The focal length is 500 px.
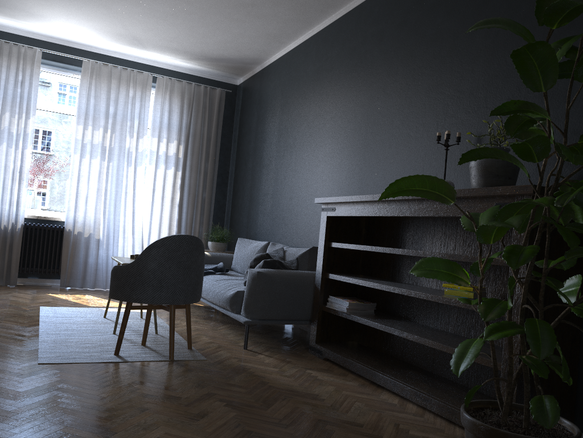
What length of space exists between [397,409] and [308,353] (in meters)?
1.18

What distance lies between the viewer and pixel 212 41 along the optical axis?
5.76m

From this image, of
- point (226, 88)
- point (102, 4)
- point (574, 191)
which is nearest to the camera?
point (574, 191)

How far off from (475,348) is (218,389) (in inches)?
60.3

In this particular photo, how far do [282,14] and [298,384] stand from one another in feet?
11.7

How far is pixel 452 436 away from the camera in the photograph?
7.71ft

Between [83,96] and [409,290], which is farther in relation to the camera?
[83,96]

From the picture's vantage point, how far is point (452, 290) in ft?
9.16

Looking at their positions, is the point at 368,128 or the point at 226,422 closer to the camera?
the point at 226,422

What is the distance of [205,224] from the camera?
22.3ft

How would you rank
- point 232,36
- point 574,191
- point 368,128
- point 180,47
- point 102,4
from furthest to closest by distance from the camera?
point 180,47
point 232,36
point 102,4
point 368,128
point 574,191

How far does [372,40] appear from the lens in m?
4.21

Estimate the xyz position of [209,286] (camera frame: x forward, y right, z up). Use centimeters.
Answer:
(451, -73, -53)

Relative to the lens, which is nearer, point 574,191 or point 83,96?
point 574,191

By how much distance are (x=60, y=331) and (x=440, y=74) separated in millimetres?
3280

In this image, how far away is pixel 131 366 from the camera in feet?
9.89

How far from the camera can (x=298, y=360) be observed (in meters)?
3.54

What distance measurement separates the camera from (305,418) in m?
2.41

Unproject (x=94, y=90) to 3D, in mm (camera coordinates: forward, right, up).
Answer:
(6197, -2422, 1668)

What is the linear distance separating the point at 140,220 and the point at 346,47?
3428mm

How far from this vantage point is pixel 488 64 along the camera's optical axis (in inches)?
120

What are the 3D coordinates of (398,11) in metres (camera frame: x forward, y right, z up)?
(3.91, 0.83, 1.67)

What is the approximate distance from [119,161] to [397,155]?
12.8 feet
